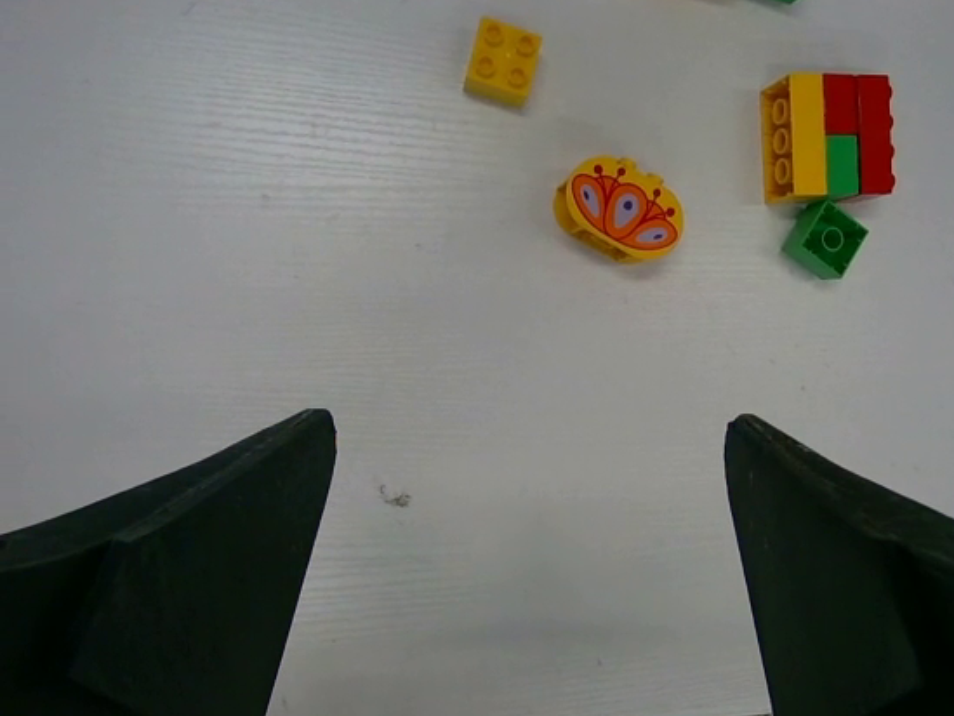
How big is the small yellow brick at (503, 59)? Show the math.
Actual span ~ 3.5 cm
Edge pixels: (493, 99), (513, 27)
Span in pixels = sqrt((513 - 493)**2 + (99 - 27)**2) = 75 px
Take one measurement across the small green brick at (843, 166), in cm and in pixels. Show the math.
Actual span ~ 3.3 cm
Edge pixels: (843, 136), (843, 198)
Span in pixels = 198 - 136 = 62 px
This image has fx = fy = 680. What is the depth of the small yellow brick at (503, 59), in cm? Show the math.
Distance from the camera = focal length * actual span / span in pixels = 680 * 3.5 / 75 = 31.7 cm
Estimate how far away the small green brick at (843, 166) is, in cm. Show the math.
Distance from the camera = focal length * actual span / span in pixels = 680 * 3.3 / 62 = 36.2 cm
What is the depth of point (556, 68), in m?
0.352
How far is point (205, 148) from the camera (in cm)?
32.0
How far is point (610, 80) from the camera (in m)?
0.358
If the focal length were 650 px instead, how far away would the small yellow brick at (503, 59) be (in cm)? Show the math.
Distance from the camera = focal length * actual span / span in pixels = 650 * 3.5 / 75 = 30.3 cm
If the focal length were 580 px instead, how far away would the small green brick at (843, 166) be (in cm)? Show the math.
Distance from the camera = focal length * actual span / span in pixels = 580 * 3.3 / 62 = 30.9 cm
